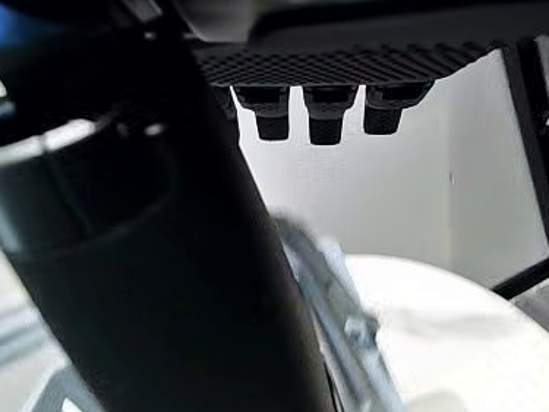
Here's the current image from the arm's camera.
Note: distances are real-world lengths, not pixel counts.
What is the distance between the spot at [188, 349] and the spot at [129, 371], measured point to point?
My estimate is 8 mm.
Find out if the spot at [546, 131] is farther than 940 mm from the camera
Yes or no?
no
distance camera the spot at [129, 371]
Maybe 62 mm.
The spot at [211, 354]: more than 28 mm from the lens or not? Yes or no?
yes
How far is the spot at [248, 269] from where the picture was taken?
Around 63 mm.
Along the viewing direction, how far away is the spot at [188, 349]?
Approximately 62 mm.
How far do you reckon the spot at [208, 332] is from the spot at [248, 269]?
roughly 10 mm
